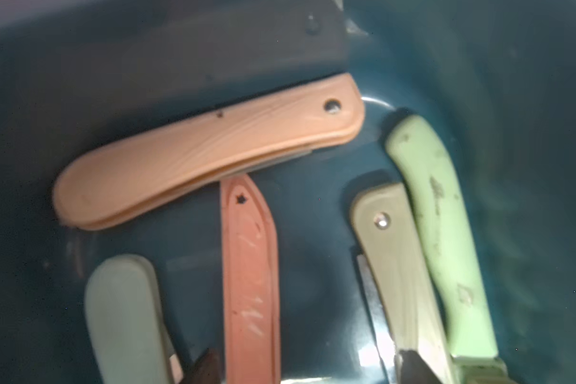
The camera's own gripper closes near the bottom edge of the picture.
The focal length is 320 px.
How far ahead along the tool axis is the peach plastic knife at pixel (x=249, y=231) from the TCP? Roughly 2.8 centimeters.
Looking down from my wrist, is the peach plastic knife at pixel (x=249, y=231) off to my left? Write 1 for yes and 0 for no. 1
